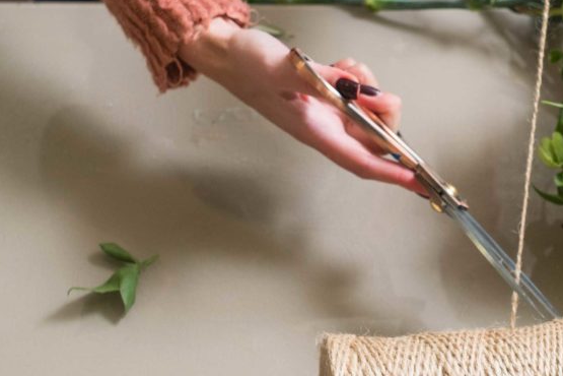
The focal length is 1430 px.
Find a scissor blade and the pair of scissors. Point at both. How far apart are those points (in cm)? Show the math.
Scissor blade: at (502, 262), depth ≈ 94.0 cm
Pair of scissors: at (429, 182), depth ≈ 93.7 cm
Difference across the image ≈ 7.1 cm
Depth difference = 94.0 - 93.7 = 0.3 cm
Distance = √(difference across the image² + depth difference²) = √(7.1² + 0.3²) = 7.1 cm
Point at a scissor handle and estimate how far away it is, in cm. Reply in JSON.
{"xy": [379, 134], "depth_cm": 93.1}
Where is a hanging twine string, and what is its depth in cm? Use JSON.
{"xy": [538, 88], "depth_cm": 94.6}
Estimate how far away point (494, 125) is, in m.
1.080
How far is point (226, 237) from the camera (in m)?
0.979
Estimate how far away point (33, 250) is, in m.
0.965
